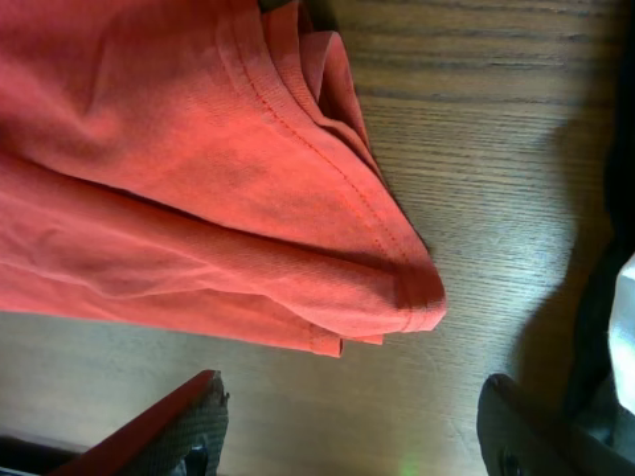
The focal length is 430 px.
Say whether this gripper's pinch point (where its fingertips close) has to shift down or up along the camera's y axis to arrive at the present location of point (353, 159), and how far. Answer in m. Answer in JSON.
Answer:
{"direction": "up", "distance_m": 0.062}

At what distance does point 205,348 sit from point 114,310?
5.7 centimetres

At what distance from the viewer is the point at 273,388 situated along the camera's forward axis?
10.16 inches

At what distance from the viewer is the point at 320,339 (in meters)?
0.199

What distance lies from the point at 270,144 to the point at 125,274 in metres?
0.096

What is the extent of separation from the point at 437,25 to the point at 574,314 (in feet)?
0.425

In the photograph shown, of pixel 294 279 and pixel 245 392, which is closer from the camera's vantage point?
pixel 294 279

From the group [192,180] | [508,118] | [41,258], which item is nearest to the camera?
[508,118]

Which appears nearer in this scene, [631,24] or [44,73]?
[631,24]

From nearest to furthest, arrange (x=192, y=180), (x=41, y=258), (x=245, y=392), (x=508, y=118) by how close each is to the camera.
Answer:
1. (x=508, y=118)
2. (x=192, y=180)
3. (x=41, y=258)
4. (x=245, y=392)

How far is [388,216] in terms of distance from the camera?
0.163m

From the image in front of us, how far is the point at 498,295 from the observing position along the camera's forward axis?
17.9 centimetres

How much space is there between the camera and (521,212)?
15.6 cm

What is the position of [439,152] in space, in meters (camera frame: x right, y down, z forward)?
(0.044, -0.031, 0.152)

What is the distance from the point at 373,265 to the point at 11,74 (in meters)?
0.145

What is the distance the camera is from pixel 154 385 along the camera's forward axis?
29.0 cm

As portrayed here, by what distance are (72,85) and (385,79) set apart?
10.5cm

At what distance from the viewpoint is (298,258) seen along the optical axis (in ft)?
0.550

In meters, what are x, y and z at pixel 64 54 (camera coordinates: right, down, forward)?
(-0.083, -0.060, 0.147)

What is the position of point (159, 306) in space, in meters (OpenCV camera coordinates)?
(-0.074, 0.032, 0.210)

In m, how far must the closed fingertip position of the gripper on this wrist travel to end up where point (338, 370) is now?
0.145

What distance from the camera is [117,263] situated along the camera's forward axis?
19.2 cm

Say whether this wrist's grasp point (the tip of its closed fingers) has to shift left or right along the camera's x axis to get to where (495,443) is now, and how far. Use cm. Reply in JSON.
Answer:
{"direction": "right", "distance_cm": 2.8}

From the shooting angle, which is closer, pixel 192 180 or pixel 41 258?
pixel 192 180

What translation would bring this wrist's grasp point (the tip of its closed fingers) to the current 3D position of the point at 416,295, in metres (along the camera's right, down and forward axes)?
(0.031, -0.012, 0.071)

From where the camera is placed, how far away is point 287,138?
141mm
